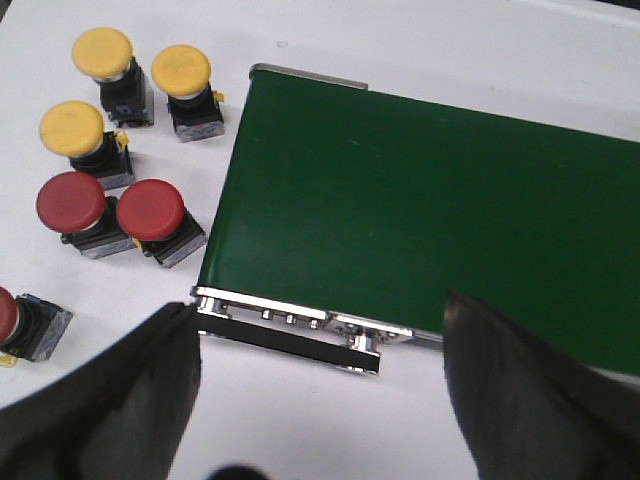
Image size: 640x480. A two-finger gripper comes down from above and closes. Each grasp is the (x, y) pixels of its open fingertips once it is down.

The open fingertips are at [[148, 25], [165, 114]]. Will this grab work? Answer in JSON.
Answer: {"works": false, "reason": "slips"}

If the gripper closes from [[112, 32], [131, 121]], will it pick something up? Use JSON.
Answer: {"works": true}

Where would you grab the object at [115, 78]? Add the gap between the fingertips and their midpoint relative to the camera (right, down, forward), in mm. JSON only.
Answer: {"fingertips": [[75, 95], [155, 58]], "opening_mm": 60, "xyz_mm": [-144, -101, 350]}

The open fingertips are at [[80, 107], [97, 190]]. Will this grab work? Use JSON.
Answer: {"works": false, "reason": "blocked"}

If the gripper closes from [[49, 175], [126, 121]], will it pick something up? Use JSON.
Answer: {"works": true}

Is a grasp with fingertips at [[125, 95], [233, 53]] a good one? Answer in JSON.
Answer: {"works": false, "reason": "blocked"}

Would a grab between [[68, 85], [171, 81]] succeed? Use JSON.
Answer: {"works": false, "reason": "finger_hits_object"}

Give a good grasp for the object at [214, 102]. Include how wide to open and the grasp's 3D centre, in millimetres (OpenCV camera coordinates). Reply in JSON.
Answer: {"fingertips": [[148, 105], [230, 82]], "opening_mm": 59, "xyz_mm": [-92, -89, 351]}

